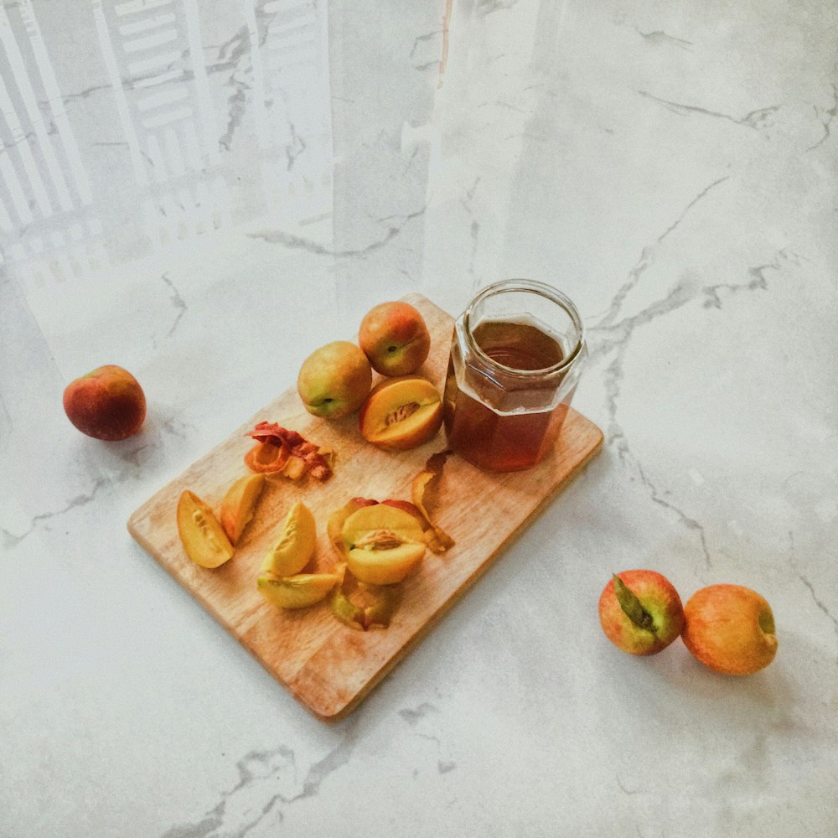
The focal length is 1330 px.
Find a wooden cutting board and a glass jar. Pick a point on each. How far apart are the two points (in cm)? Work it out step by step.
Wooden cutting board: at (359, 472), depth ≈ 91.2 cm
Glass jar: at (512, 375), depth ≈ 84.5 cm
Gap across the image ≈ 11.9 cm
Depth gap = 91.2 − 84.5 = 6.7 cm
Straight-line distance = √(gap across the image² + depth gap²) = √(11.9² + 6.7²) = 13.7 cm
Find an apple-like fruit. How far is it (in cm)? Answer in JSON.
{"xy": [730, 629], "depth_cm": 83.4}
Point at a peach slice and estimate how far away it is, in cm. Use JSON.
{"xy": [382, 544], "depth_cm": 85.8}
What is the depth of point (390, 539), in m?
0.86
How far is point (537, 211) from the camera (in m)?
1.09
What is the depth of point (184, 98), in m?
1.14
